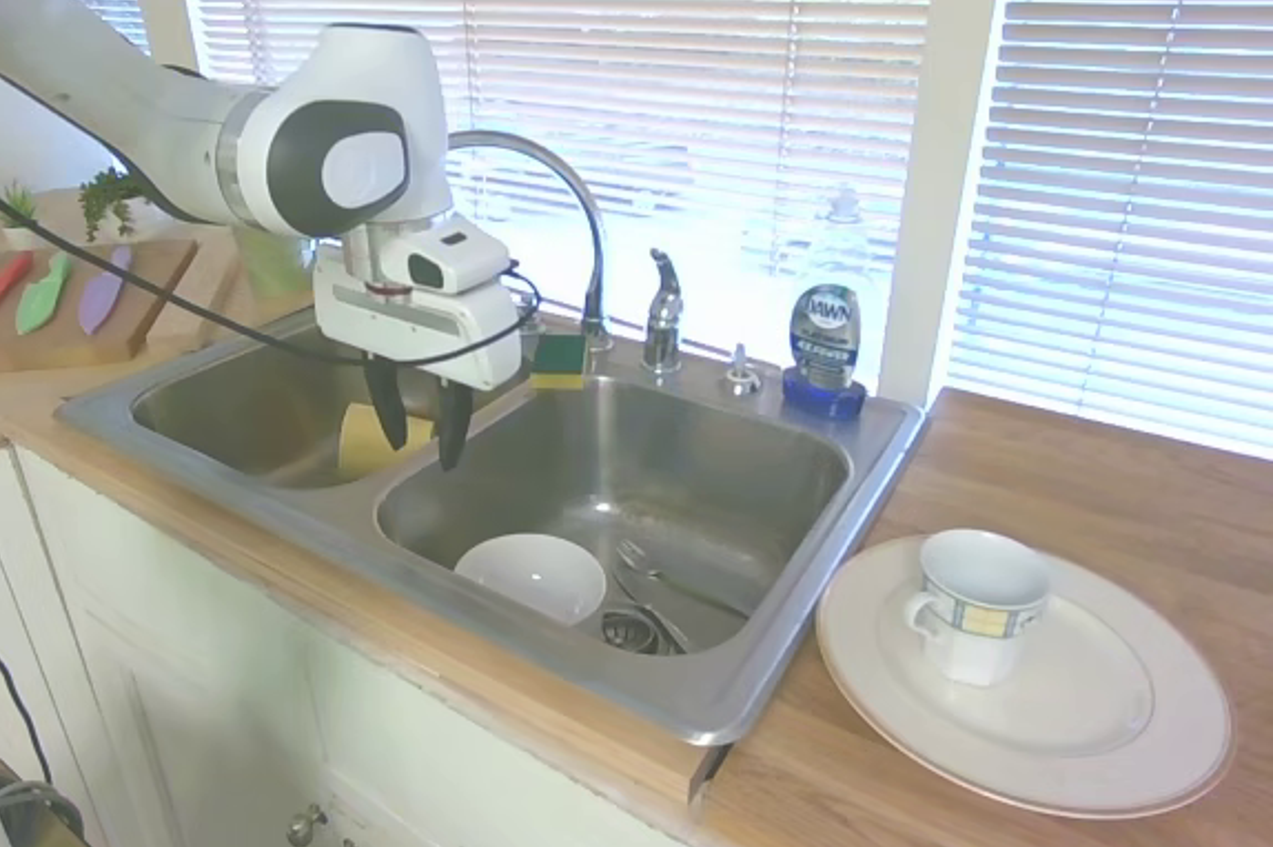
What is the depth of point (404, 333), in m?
0.676
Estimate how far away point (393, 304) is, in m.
0.676
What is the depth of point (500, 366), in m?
0.640
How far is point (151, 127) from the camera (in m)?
0.552
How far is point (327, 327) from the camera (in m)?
0.738
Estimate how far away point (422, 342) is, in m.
0.667
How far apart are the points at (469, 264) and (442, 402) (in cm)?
13.1
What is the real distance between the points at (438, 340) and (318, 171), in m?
0.177
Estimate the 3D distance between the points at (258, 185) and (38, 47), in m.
0.129
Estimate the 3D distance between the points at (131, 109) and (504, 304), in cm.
27.2
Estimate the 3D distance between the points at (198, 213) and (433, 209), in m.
0.158
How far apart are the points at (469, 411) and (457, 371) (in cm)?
6.1
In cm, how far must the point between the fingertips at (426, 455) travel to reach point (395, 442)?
3.4
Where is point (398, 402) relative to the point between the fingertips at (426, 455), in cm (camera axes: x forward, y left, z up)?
0.3, 2.6, 4.6
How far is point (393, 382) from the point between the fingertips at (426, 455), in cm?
7.0
